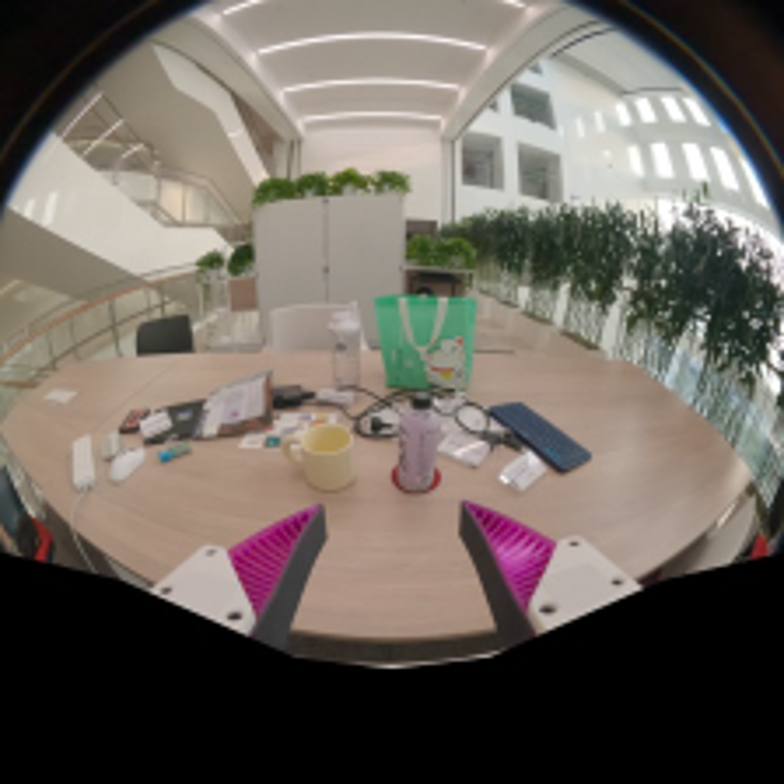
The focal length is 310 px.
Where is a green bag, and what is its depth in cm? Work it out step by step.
Position in the image: (425, 341)
Edge pixels: (379, 341), (470, 341)
Size in pixels = 470 - 379 = 91 px
Physical size ~ 25.1 cm
Depth = focal length * physical size / size in pixels = 310 * 25.1 / 91 = 85.5 cm
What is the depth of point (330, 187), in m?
2.64
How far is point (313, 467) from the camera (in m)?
0.48
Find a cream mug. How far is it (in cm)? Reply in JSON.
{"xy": [323, 456], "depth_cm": 47.1}
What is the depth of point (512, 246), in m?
3.83
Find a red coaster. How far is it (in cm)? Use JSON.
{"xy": [435, 484], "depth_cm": 52.9}
